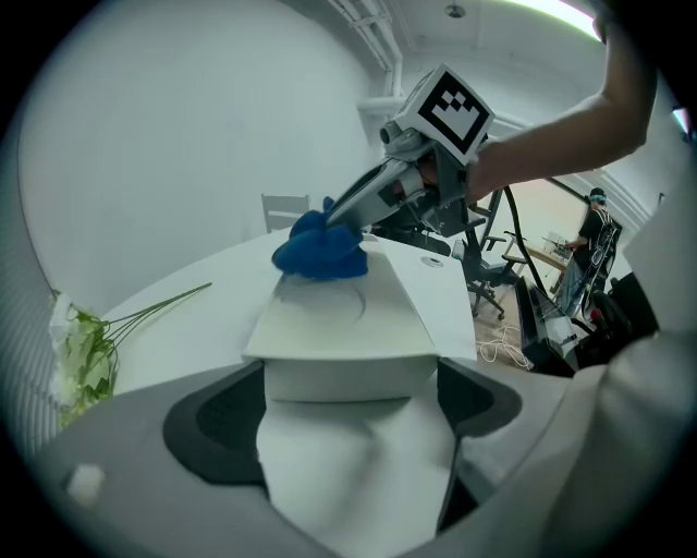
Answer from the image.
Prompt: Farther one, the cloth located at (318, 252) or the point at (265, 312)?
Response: the cloth located at (318, 252)

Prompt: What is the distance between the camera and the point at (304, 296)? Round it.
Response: 15 cm

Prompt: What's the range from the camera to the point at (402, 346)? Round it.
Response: 11 cm

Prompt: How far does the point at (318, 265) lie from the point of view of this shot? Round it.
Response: 17 cm

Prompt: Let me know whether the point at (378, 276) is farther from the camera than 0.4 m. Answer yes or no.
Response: no

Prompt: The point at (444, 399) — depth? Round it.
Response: 6 cm

